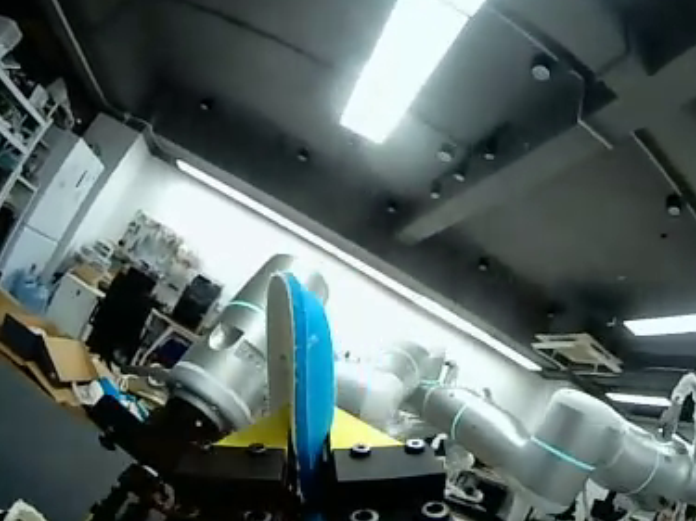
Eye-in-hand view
Operator: Give me the direct distance from the point at (158, 342) to the point at (602, 468). Use meters. Tell me briefly.
Robot: Best guess: 4.45 meters.
Operator: Judging from the image, how far is the point at (286, 102) from the point at (106, 486), in meters? Tell me briefly.
Robot: Close to 3.96 meters.
Operator: In three-dimensional space, how far apart are the point at (227, 76) and the point at (325, 50), in meters? Tell me briefly.
Robot: Somewhere around 1.43 meters.
Operator: What's the camera's distance to the point at (286, 102), in meters? Tell me briefly.
Robot: Roughly 3.86 meters from the viewpoint.
